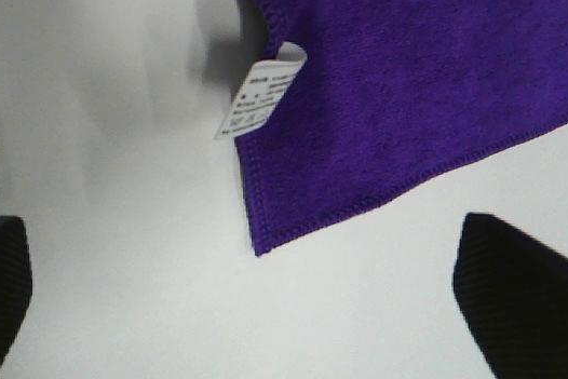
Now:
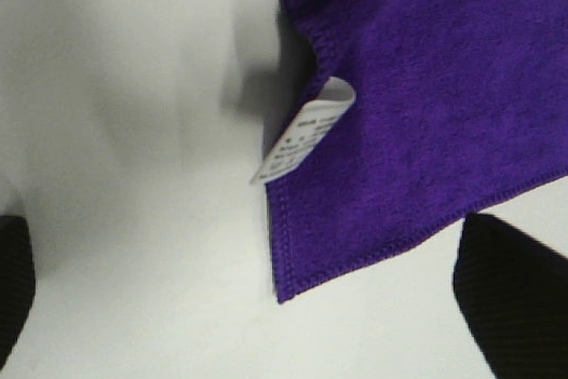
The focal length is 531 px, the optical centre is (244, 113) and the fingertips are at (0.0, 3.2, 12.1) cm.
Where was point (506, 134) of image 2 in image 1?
[470, 97]
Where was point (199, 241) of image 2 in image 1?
[177, 197]
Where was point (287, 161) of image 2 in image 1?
[248, 118]
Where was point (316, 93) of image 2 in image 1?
[271, 56]
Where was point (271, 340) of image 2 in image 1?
[252, 292]
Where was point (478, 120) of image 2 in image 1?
[441, 84]
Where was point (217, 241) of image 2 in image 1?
[194, 198]
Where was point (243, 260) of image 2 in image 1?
[220, 216]
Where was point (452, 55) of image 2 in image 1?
[409, 23]
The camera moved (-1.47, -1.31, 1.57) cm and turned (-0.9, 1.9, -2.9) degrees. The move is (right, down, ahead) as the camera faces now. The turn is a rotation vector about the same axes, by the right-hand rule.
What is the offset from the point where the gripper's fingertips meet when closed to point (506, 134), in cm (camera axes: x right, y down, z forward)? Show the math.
In image 1: (470, 97)
Lens distortion: small
Without the rotation = (470, 97) rotated by (0.9, -1.9, 2.9) degrees = (450, 100)
Shift in x = 450 - 506 = -56 px
Pixels from centre = 450 - 244 = 206 px
Depth = (focal length * move right - pixels from centre * move ahead) / shift = (531 * (-1.47) - 206 * 1.57) / (-56) = (-780.57 - 323.42) / (-56) = -1103.99 / (-56) = 19.7 cm
Right of the camera = (x - centre x) * depth / focal length = (506 - 244) * 19.7 / 531 = 9.7 cm
Down from the camera = (y - centre y) * depth / focal length = (134 - 113) * 19.7 / 531 = 0.8 cm
From the fingertips = (right, down, depth) - fingertips = (9.7, 0.8, 19.7) - (0.0, 3.2, 12.1) = (9.7, -2.4, 7.6) cm
Would the fingertips close on that exact spot? no
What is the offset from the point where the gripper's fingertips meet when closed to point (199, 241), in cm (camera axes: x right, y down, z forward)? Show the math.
In image 1: (177, 197)
Lens distortion: small
Without the rotation = (177, 197) rotated by (0.9, -1.9, 2.9) degrees = (155, 185)
Shift in y = 185 - 241 = -56 px
Pixels from centre = 185 - 113 = 72 px
Depth = (focal length * move down - pixels from centre * move ahead) / shift = (531 * (-1.31) - 72 * 1.57) / (-56) = (-695.61 - 113.04) / (-56) = -808.65 / (-56) = 14.4 cm
Right of the camera = (x - centre x) * depth / focal length = (199 - 244) * 14.4 / 531 = -1.2 cm
Down from the camera = (y - centre y) * depth / focal length = (241 - 113) * 14.4 / 531 = 3.5 cm
From the fingertips = (right, down, depth) - fingertips = (-1.2, 3.5, 14.4) - (0.0, 3.2, 12.1) = (-1.2, 0.3, 2.3) cm
Would the fingertips close on that exact spot? no
